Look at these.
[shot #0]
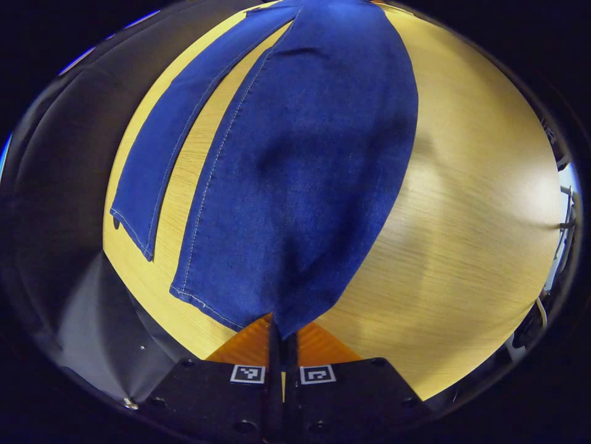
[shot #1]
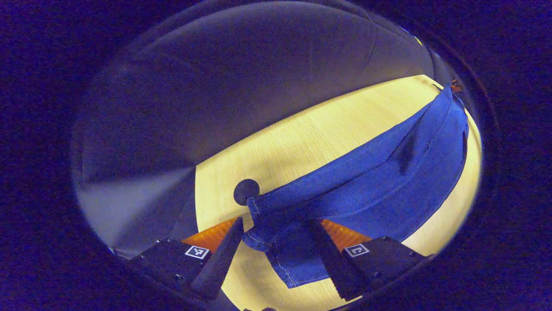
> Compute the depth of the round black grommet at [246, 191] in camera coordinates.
Approx. 24.7 centimeters.
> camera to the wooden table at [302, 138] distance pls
Approx. 26.9 centimeters.
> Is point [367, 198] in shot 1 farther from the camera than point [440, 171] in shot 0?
Yep.
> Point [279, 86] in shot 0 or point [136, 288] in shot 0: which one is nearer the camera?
Point [279, 86] in shot 0.
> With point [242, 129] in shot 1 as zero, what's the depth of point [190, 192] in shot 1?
Approx. 4.8 centimeters.
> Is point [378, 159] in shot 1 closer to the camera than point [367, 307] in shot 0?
Nope.
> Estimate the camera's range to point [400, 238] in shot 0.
Approx. 11.0 centimeters.
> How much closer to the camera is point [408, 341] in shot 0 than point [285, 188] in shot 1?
11.4 centimeters.
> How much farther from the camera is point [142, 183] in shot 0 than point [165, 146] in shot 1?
4.0 centimeters.
